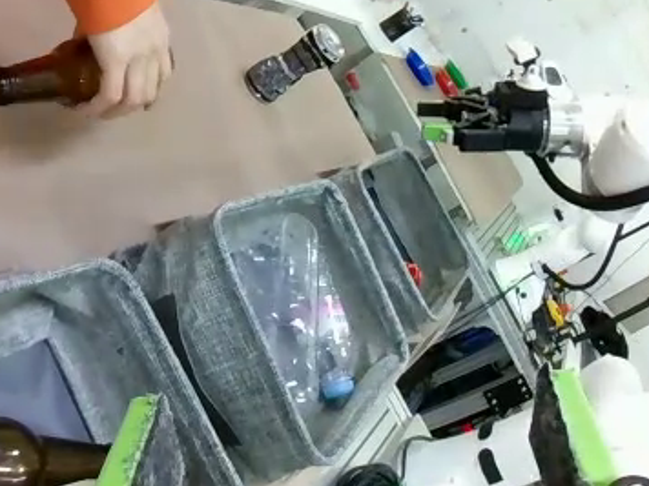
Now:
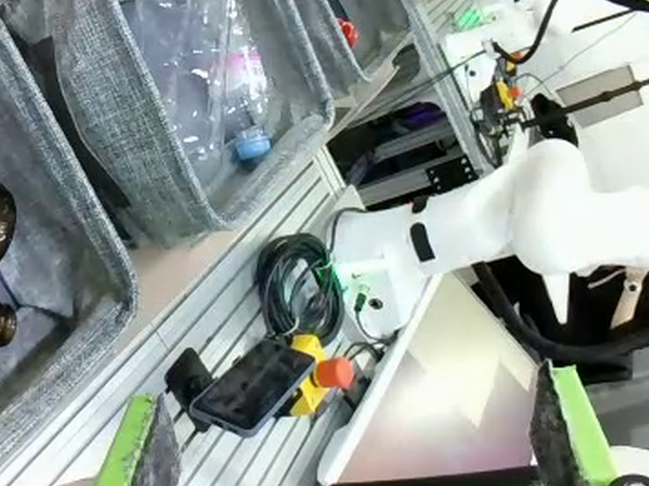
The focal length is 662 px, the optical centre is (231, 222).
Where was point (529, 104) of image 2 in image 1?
[579, 318]
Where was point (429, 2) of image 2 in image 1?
[477, 230]
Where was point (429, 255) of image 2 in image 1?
[497, 478]
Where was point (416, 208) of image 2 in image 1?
[482, 434]
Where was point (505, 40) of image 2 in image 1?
[553, 261]
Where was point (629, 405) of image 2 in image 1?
out of view
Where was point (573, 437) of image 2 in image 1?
on the gripper
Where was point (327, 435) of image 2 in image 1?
out of view
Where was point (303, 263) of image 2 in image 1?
out of view
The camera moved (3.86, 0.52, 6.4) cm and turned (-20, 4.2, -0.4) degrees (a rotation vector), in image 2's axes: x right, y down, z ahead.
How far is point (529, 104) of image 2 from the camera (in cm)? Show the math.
In image 1: (579, 318)
Lens distortion: too large to triangulate
Depth ≈ 238.9 cm
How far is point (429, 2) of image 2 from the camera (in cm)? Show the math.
In image 1: (477, 230)
Lens distortion: too large to triangulate
Depth ≈ 184.4 cm
